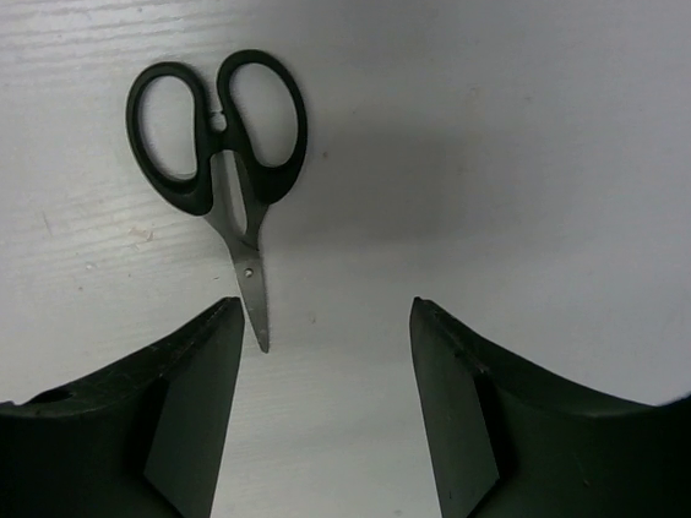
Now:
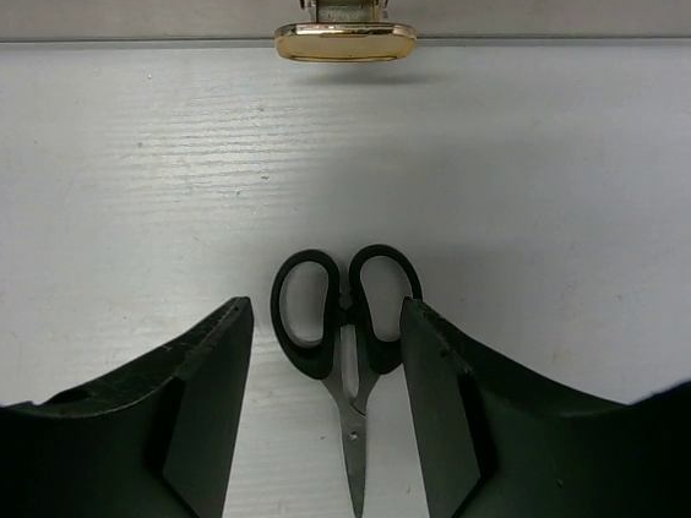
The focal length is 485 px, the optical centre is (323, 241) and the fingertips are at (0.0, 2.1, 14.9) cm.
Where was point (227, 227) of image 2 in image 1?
[57, 39]
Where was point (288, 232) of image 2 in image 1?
[136, 40]
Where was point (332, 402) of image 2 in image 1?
[219, 237]
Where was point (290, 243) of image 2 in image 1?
[140, 53]
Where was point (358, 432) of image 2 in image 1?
[253, 268]
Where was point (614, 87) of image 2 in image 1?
out of view
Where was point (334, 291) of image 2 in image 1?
[203, 112]
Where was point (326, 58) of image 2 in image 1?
out of view
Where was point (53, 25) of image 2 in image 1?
out of view
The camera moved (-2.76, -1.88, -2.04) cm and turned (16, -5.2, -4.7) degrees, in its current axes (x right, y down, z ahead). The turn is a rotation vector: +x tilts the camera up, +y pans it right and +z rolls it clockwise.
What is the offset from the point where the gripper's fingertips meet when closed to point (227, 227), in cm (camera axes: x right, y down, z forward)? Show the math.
Match in image 1: (57, 39)
Lens distortion: small
Corrected for the turn = (57, 39) rotated by (-16, 5.2, 4.7) degrees = (139, 173)
Shift in x = 139 - 227 = -88 px
Pixels from centre = 139 - 323 = -184 px
Depth = (focal length * move right - pixels from centre * move ahead) / shift = (485 * (-2.76) - (-184) * (-2.04)) / (-88) = (-1338.6 - 375.36) / (-88) = -1713.96 / (-88) = 19.5 cm
Right of the camera = (x - centre x) * depth / focal length = (227 - 323) * 19.5 / 485 = -3.9 cm
Down from the camera = (y - centre y) * depth / focal length = (227 - 241) * 19.5 / 485 = -0.6 cm
Offset = (right, down, depth) - fingertips = (-3.9, -0.6, 19.5) - (0.0, 2.1, 14.9) = (-3.9, -2.7, 4.6) cm
Between the fingers? no
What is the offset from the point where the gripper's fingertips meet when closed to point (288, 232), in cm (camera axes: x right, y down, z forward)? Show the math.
Match in image 1: (136, 40)
Lens distortion: small
Corrected for the turn = (136, 40) rotated by (-16, 5.2, 4.7) degrees = (207, 178)
Shift in x = 207 - 288 = -81 px
Pixels from centre = 207 - 323 = -116 px
Depth = (focal length * move right - pixels from centre * move ahead) / shift = (485 * (-2.76) - (-116) * (-2.04)) / (-81) = (-1338.6 - 236.64) / (-81) = -1575.24 / (-81) = 19.4 cm
Right of the camera = (x - centre x) * depth / focal length = (288 - 323) * 19.4 / 485 = -1.4 cm
Down from the camera = (y - centre y) * depth / focal length = (232 - 241) * 19.4 / 485 = -0.4 cm
Offset = (right, down, depth) - fingertips = (-1.4, -0.4, 19.4) - (0.0, 2.1, 14.9) = (-1.4, -2.5, 4.5) cm
Between the fingers? no
